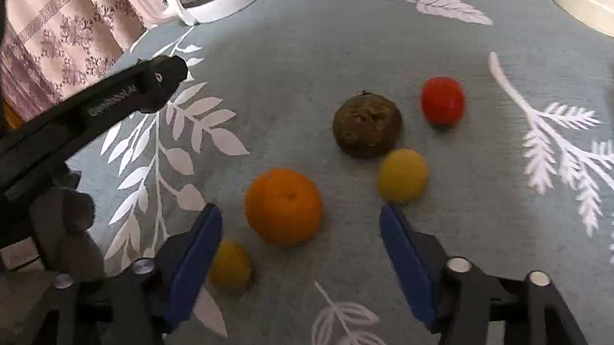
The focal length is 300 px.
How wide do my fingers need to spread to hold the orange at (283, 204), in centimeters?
3.8 cm

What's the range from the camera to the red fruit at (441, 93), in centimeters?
15.3 cm

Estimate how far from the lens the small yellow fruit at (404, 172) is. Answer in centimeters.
13.7 cm

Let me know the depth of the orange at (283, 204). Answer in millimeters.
137 mm

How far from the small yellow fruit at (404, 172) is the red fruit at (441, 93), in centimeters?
5.3 cm

